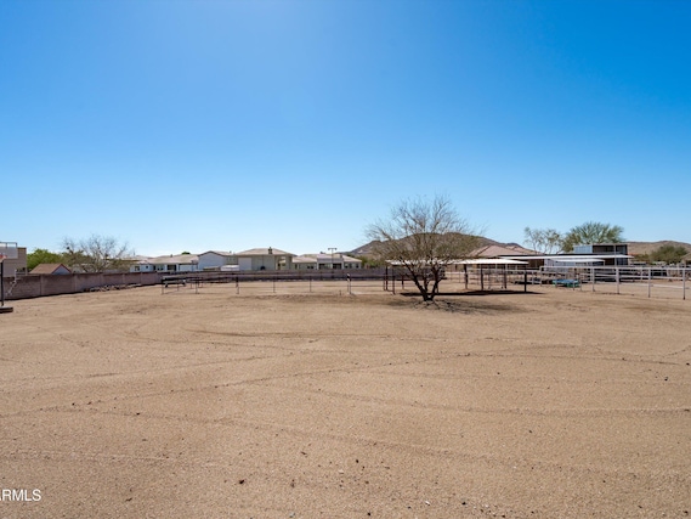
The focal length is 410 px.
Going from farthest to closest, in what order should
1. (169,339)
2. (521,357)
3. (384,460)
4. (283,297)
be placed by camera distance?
(283,297) → (169,339) → (521,357) → (384,460)

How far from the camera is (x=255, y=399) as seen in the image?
662 cm

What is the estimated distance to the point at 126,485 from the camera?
402cm

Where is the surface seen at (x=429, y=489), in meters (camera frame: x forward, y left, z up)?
(3.95, -0.81, -2.23)

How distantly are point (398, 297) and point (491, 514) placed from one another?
22573 millimetres

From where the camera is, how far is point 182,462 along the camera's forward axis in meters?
4.48

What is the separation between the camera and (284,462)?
177 inches

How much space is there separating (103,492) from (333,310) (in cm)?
1522

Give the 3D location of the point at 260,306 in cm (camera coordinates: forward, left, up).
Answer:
(2082, 436, -245)

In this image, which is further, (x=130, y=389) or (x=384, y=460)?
(x=130, y=389)

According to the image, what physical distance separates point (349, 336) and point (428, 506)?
343 inches

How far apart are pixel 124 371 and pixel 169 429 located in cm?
377

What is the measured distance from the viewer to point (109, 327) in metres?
14.6

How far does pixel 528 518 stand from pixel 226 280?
46164mm

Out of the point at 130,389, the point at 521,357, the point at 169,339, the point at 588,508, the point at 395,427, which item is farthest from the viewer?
the point at 169,339

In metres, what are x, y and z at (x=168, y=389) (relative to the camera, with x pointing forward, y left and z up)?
(7.13, 3.12, -2.30)

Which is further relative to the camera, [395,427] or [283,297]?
[283,297]

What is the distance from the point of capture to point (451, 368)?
8475mm

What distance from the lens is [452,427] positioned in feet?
18.0

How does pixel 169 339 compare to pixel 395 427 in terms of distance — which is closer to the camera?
pixel 395 427

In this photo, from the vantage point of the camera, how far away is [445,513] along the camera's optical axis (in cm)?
356

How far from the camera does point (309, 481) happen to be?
4081 mm

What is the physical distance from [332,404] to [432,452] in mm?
2070
